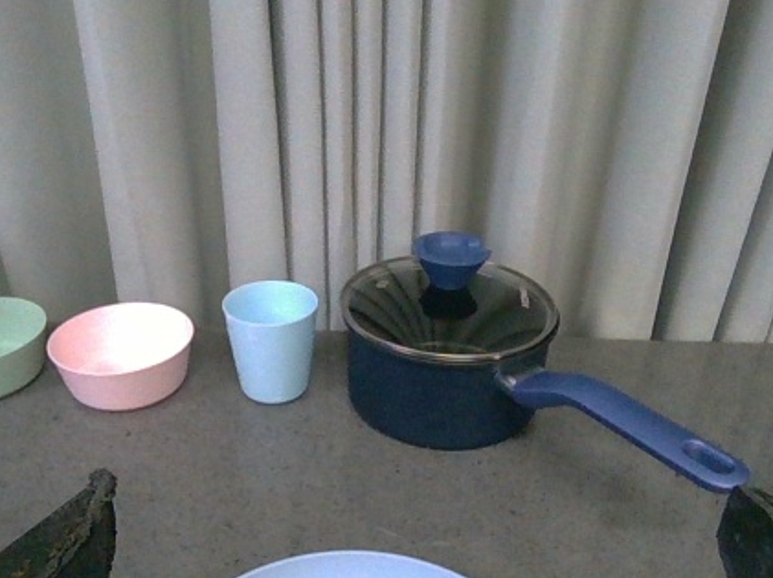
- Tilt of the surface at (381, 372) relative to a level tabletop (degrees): 84
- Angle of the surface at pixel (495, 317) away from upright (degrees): 84
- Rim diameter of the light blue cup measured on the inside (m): 0.071
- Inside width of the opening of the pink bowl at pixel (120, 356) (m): 0.111
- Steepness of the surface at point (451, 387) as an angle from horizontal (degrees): 82
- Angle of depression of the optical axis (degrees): 25
